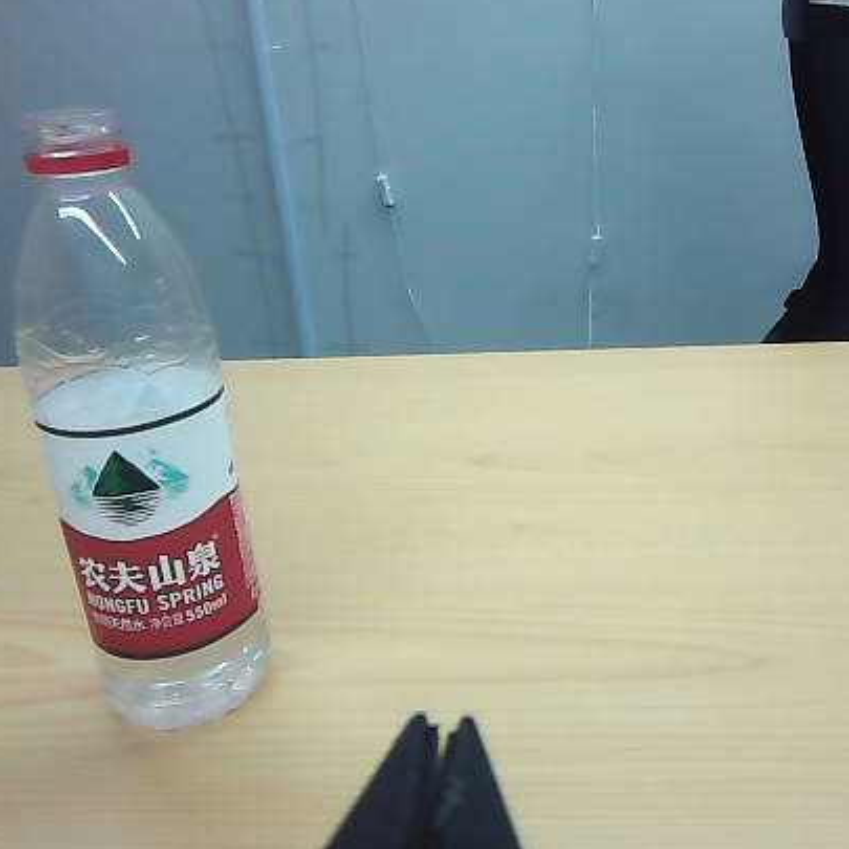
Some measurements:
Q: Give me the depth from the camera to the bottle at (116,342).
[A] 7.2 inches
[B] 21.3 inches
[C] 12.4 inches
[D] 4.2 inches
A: C
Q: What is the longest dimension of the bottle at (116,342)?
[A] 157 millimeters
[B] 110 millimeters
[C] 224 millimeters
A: C
